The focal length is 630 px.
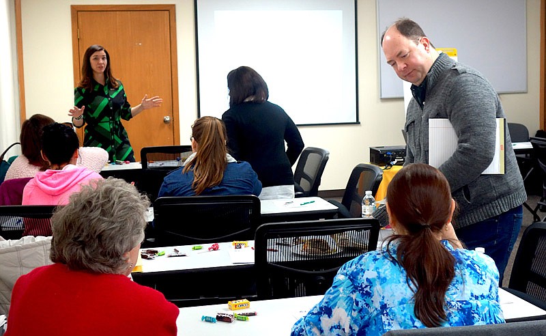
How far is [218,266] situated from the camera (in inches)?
103

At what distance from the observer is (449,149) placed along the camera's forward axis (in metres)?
2.43

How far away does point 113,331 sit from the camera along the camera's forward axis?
4.59 feet

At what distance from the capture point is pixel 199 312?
2.04 meters

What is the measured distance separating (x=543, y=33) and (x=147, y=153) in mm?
5994

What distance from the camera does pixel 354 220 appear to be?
2.35m

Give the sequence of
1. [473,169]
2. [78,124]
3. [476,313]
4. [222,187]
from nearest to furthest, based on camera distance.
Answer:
1. [476,313]
2. [473,169]
3. [222,187]
4. [78,124]

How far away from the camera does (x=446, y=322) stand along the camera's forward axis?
55.7 inches

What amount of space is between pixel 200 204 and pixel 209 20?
16.3 feet

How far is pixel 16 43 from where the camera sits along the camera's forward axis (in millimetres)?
7355

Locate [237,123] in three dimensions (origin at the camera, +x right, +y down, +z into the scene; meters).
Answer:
(-0.24, -0.30, 4.19)

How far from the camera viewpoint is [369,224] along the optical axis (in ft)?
7.79

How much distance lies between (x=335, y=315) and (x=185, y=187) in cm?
205

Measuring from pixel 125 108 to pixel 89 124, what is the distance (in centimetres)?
37

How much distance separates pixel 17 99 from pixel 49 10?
112 cm

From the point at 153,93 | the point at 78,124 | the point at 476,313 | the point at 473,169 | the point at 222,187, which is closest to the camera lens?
the point at 476,313

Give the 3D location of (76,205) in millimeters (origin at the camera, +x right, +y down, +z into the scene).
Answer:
(-479, 93, 1528)

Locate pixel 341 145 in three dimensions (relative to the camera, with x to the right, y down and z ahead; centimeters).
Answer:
(89, -29, 816)

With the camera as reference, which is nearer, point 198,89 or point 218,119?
point 218,119

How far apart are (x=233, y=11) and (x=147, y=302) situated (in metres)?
6.65

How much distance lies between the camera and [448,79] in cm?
243

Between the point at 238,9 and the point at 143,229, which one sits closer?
the point at 143,229

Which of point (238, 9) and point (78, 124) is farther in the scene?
point (238, 9)
